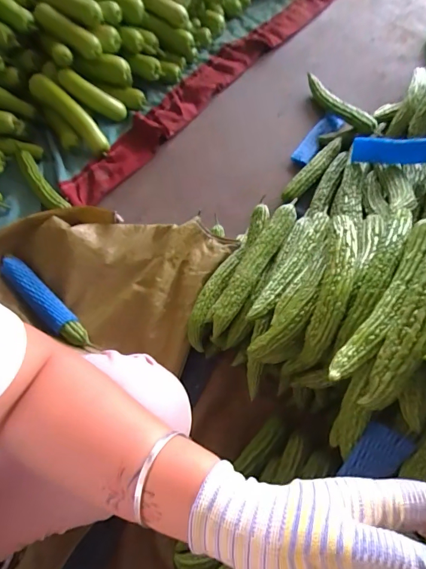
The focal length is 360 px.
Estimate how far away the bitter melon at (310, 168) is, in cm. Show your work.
Edges: (282, 201), (341, 142)
True span ≈ 22.8 cm
Span in the image = √((341 - 282)² + (201 - 142)²) = 83 px
Depth = focal length × true span / span in the image = 360 × 22.8 / 83 = 98.9 cm
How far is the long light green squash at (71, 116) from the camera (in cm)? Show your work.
Edges: (30, 77), (108, 150)
True span ≈ 30.6 cm
Span in the image = √((108 - 30)² + (150 - 77)²) = 107 px
Depth = focal length × true span / span in the image = 360 × 30.6 / 107 = 103.0 cm
